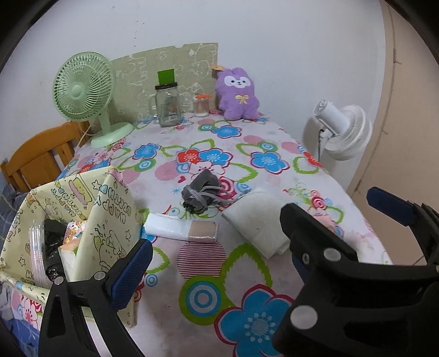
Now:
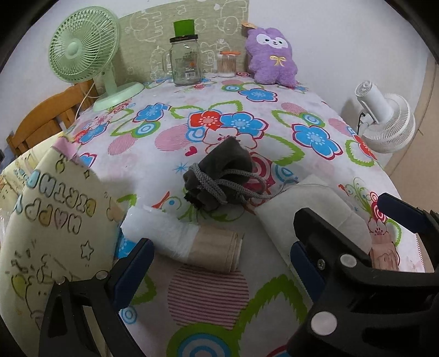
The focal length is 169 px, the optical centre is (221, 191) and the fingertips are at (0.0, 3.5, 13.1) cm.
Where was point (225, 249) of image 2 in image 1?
[208, 230]
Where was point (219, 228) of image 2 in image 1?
[203, 222]
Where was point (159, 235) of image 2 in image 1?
[169, 228]
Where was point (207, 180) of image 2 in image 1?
[195, 193]
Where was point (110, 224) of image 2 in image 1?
[137, 224]
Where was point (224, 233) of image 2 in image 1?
[207, 222]
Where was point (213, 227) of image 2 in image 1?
[200, 220]
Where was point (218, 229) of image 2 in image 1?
[203, 221]
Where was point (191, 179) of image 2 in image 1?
[186, 193]
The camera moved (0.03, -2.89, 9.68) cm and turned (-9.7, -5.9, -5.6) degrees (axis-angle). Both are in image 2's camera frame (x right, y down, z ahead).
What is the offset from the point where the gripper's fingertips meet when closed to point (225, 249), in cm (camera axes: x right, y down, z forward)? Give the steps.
Match in image 1: (208, 230)
Lens distortion: small
With the camera's turn undone = (208, 230) rotated by (9.7, 5.9, 5.6) degrees = (223, 200)
Parallax in y = 200 − 249 = -49 px
Pixels from centre = 200 − 191 = 9 px
Depth = (focal length × move down − pixels from centre × move ahead) ÷ parallax = (169 × (-2.89) − 9 × 9.68) ÷ (-49) = (-488.41 − 87.12) ÷ (-49) = -575.53 ÷ (-49) = 11.7 cm
Right of the camera = (x − centre x) × depth ÷ focal length = (225 − 221) × 11.7 ÷ 169 = 0.3 cm
Down from the camera = (y − centre y) × depth ÷ focal length = (249 − 191) × 11.7 ÷ 169 = 4.0 cm
From the fingertips = (right, down, depth) − fingertips = (0.3, 4.0, 11.7) − (0.0, 3.5, 13.1) = (0.3, 0.5, -1.4) cm
Between the fingers? yes
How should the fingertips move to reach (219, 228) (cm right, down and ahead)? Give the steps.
Match in image 1: (203, 222)
Lens distortion: small
With the camera's turn undone = (203, 222) rotated by (9.7, 5.9, 5.6) degrees = (219, 192)
Parallax in y = 192 − 228 = -36 px
Pixels from centre = 192 − 191 = 1 px
Depth = (focal length × move down − pixels from centre × move ahead) ÷ parallax = (169 × (-2.89) − 1 × 9.68) ÷ (-36) = (-488.41 − 9.68) ÷ (-36) = -498.09 ÷ (-36) = 13.8 cm
Right of the camera = (x − centre x) × depth ÷ focal length = (219 − 221) × 13.8 ÷ 169 = -0.2 cm
Down from the camera = (y − centre y) × depth ÷ focal length = (228 − 191) × 13.8 ÷ 169 = 3.0 cm
From the fingertips = (right, down, depth) − fingertips = (-0.2, 3.0, 13.8) − (0.0, 3.5, 13.1) = (-0.2, -0.5, 0.7) cm
Between the fingers? maybe
